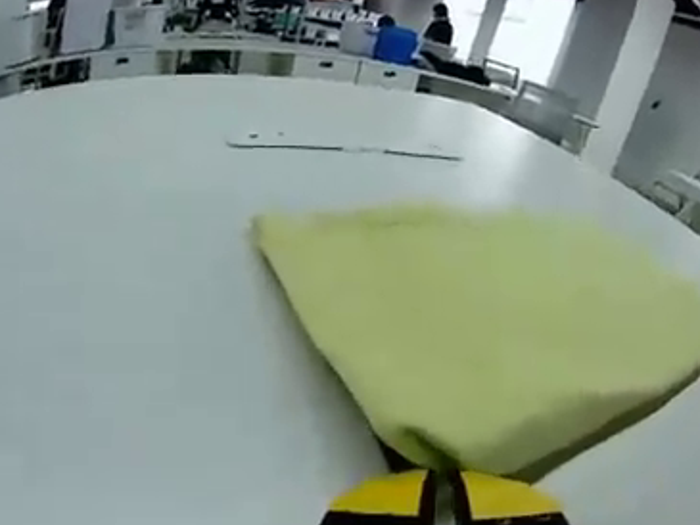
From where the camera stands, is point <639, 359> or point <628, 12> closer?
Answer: Point <639, 359>
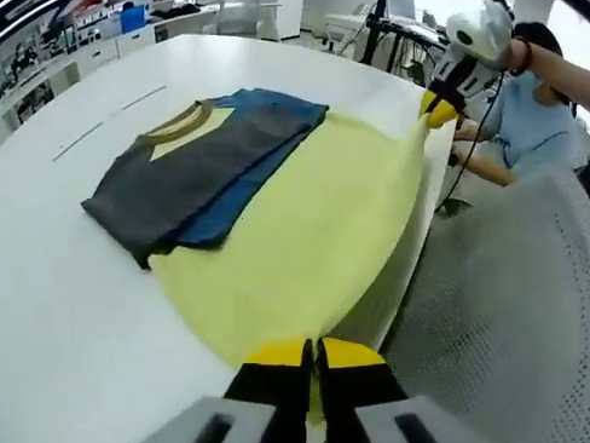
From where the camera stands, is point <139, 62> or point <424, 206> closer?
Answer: Point <424, 206>
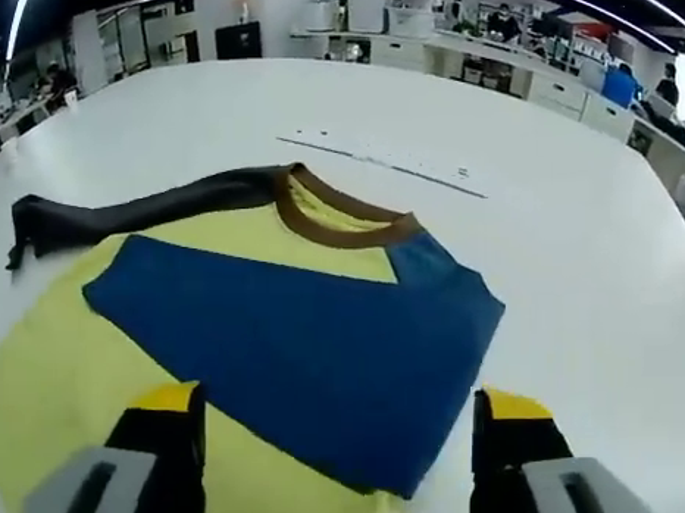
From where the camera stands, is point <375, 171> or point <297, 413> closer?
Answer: Point <297, 413>
